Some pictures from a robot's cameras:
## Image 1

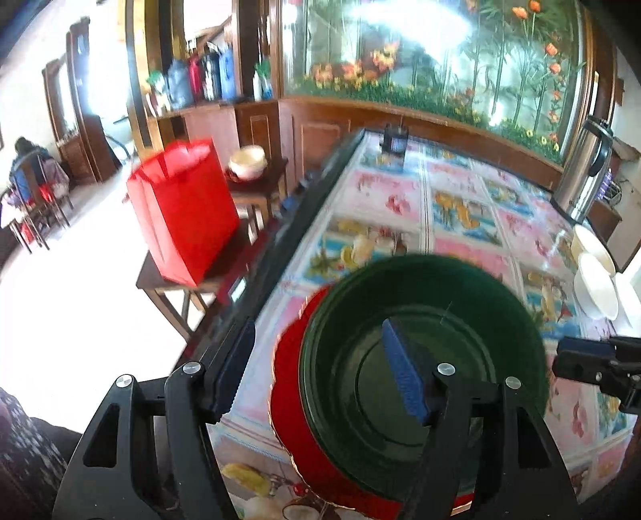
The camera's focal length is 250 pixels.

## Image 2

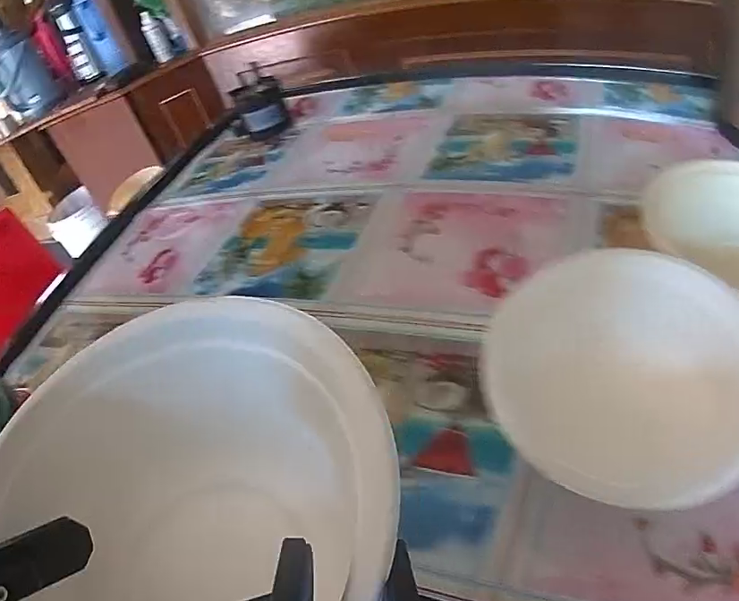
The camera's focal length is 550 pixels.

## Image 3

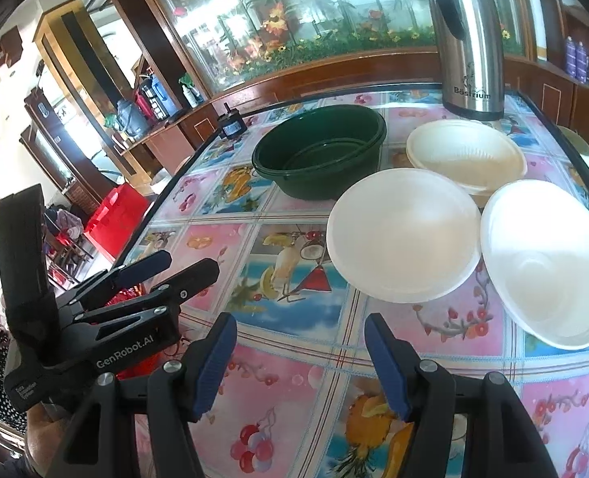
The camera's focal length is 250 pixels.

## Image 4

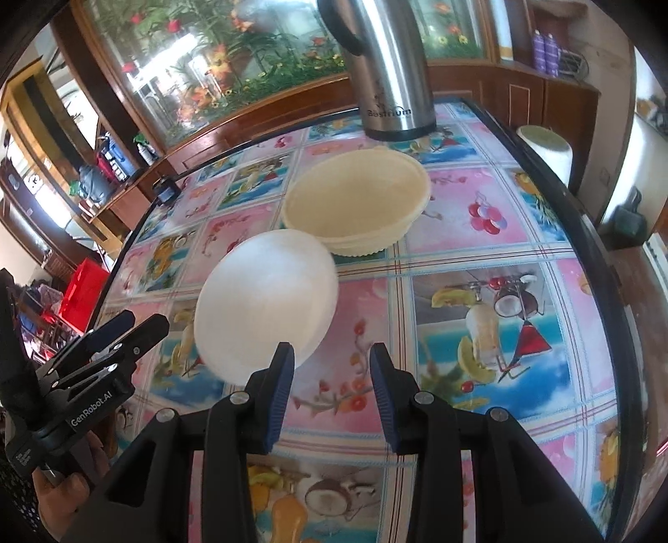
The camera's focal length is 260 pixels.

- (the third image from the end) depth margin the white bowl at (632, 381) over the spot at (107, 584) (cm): 8.7
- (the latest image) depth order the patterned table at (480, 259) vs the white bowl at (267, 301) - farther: white bowl
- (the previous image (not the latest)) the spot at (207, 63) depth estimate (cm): 115.9
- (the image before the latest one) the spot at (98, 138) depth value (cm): 167.6
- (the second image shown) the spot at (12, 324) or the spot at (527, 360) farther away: spot at (12, 324)
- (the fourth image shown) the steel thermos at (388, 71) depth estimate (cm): 25.8
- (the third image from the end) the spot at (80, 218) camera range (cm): 182.9
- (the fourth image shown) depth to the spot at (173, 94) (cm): 89.2
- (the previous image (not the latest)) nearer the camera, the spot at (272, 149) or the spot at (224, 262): spot at (224, 262)
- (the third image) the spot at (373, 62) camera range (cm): 90.5
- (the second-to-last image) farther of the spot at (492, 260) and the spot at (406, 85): spot at (406, 85)
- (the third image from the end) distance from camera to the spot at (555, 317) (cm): 24.9
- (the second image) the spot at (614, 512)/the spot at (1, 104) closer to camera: spot at (614, 512)
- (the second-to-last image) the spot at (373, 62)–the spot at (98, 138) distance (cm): 233.4
